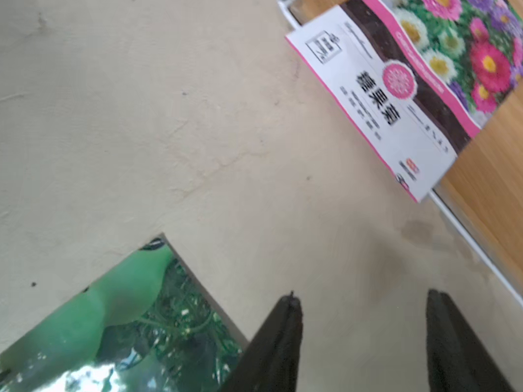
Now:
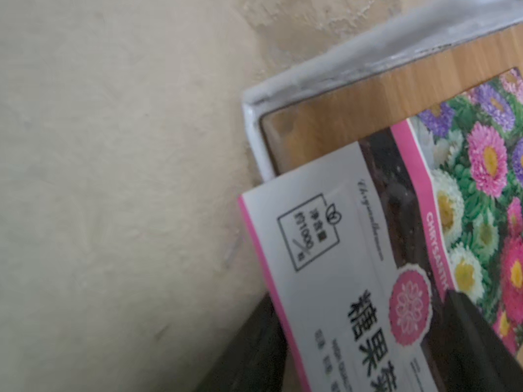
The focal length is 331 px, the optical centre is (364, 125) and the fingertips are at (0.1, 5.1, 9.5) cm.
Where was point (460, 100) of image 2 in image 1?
out of view
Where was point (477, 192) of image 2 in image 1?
[434, 18]
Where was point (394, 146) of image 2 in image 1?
[361, 2]
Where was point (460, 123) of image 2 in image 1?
out of view
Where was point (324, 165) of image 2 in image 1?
[322, 18]
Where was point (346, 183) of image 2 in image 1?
[337, 24]
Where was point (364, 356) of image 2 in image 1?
[373, 99]
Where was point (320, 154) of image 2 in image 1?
[320, 14]
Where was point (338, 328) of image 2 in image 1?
[353, 86]
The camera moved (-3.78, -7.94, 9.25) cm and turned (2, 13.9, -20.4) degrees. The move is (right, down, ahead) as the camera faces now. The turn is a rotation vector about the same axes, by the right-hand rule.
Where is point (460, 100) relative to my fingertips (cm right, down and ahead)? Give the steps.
Match in image 1: out of view, so can't triangulate
Depth by eye ≈ 15.3 cm
Right of the camera = (x - centre x) · depth / focal length = (460 - 364) · 15.3 / 331 = 4.4 cm
Down from the camera = (y - centre y) · depth / focal length = (100 - 125) · 15.3 / 331 = -1.2 cm
Offset = (right, down, depth) - fingertips = (4.4, -1.2, 15.3) - (0.1, 5.1, 9.5) = (4.3, -6.3, 5.8) cm
If I closed now, would that point be between the fingertips? no
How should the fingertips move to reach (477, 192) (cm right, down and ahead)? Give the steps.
Match in image 1: (434, 18)
Lens distortion: small, but non-square pixels can throw off triangulation
Depth by eye ≈ 15.3 cm
Right of the camera ≈ 5.2 cm
Down from the camera ≈ 2.9 cm
Offset = (right, down, depth) - fingertips = (5.2, 2.9, 15.3) - (0.1, 5.1, 9.5) = (5.1, -2.2, 5.8) cm
If I closed now, would that point be between the fingertips? no
